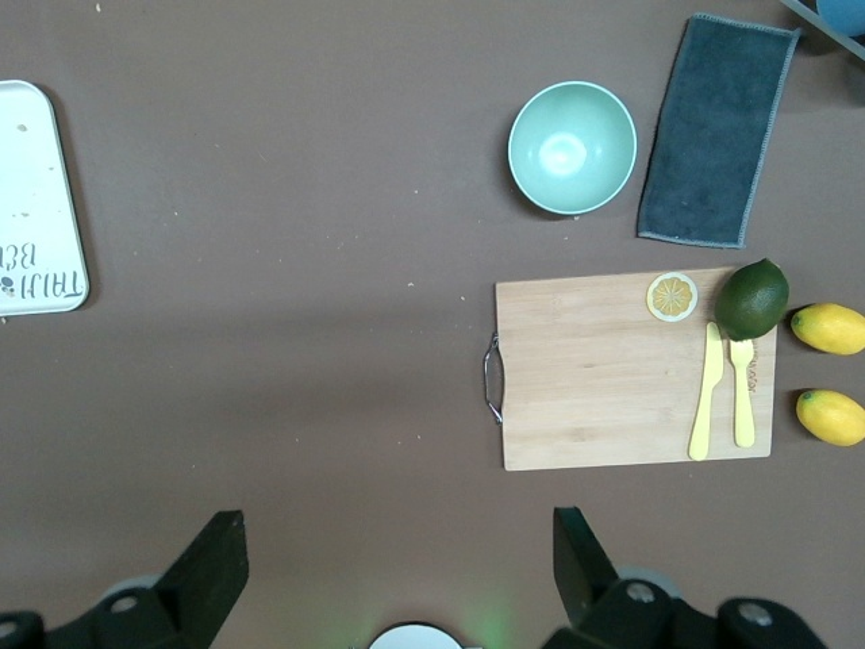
If each half of the frame held a separate inventory, which half's inventory, right or left, would contain the lemon slice at column 671, row 298? Return JSON.
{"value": "right"}
If this photo were rotated 90 degrees clockwise, would the lemon slice at column 671, row 298 end up nearer the bottom or top? Return JSON.
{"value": "bottom"}
